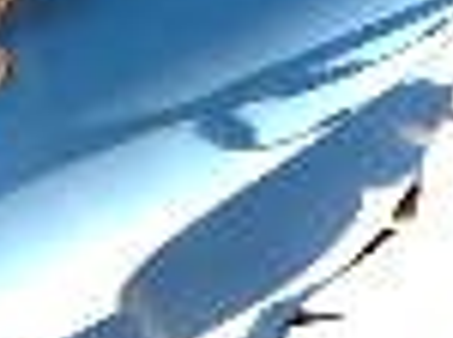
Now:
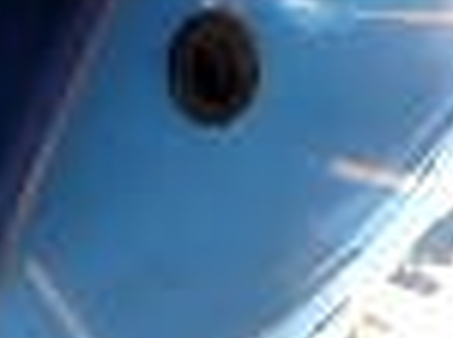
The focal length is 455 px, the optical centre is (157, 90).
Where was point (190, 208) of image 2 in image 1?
out of view
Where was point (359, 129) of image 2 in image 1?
out of view
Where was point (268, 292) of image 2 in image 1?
[186, 61]
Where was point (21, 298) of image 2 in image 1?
out of view
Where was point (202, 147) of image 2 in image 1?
out of view
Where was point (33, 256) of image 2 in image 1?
out of view
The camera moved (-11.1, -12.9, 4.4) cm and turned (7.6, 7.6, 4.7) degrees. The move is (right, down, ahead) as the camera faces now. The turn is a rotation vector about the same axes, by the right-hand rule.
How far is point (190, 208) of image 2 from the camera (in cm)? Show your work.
In image 1: out of view, so can't triangulate
Estimated depth ≈ 28.2 cm
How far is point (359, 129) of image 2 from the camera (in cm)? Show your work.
In image 1: out of view, so can't triangulate
Estimated depth ≈ 38.2 cm
